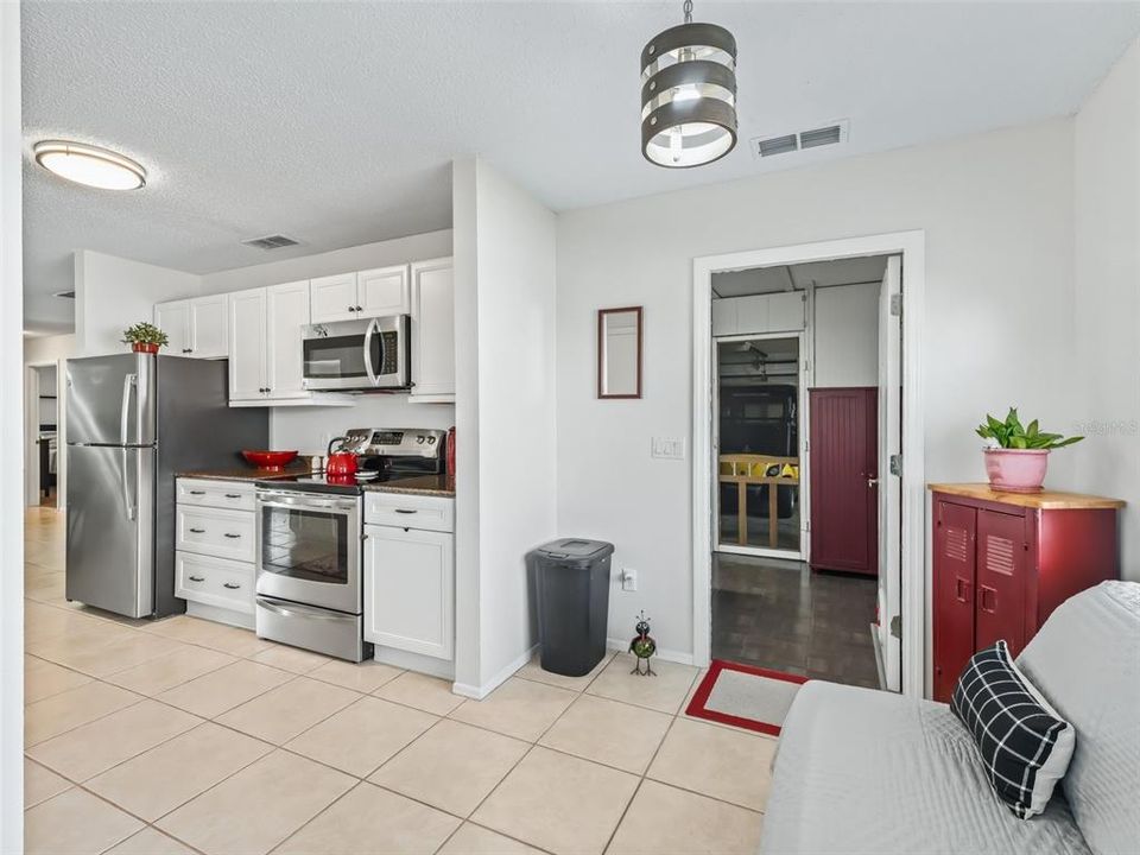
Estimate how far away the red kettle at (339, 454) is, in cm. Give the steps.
Opposite edges: (341, 436), (341, 476)
Real size: about 24.1 cm
Size in the image = 476 - 436 = 40 px
Focal length: about 570 px
Distance = focal length * real size / size in the image = 570 * 24.1 / 40 = 343.4 cm
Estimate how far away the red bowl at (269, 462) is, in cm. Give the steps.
Opposite edges: (241, 456), (297, 456)
Real size: about 40.4 cm
Size in the image = 297 - 241 = 56 px
Distance = focal length * real size / size in the image = 570 * 40.4 / 56 = 411.2 cm
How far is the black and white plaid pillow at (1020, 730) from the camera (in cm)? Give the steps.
Opposite edges: (963, 671), (1056, 787)
Real size: about 32.9 cm
Size in the image = sqrt((1056 - 963)^2 + (787 - 671)^2) = 149 px
Distance = focal length * real size / size in the image = 570 * 32.9 / 149 = 125.9 cm
